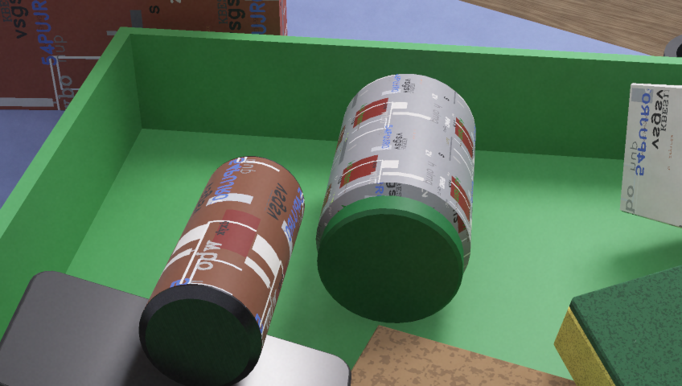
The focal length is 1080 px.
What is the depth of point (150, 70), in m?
0.71
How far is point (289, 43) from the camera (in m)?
0.69
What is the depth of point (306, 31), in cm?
86.7
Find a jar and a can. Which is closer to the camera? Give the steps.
Jar: at (399, 200), depth ~ 53.5 cm
Can: at (224, 276), depth ~ 45.3 cm
Compare the depths: 45.3 < 53.5
Closer: can
